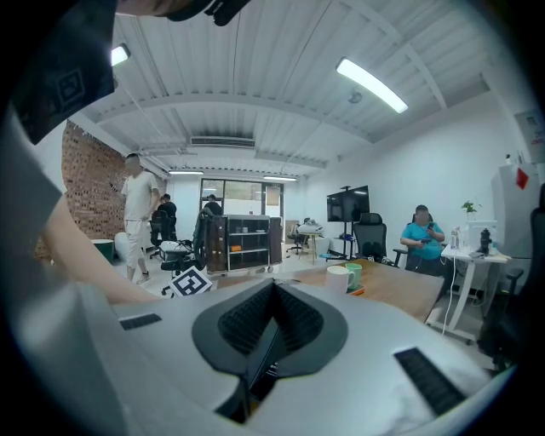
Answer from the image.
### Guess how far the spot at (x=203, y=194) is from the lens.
415.1 cm or so.

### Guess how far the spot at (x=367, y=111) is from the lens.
165.6 cm or so.

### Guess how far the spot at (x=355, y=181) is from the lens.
287.6 cm or so.

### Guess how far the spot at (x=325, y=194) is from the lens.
385.2 cm or so.

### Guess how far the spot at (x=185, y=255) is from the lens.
135.9 cm or so.

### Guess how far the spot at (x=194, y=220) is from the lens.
410.2 cm or so.

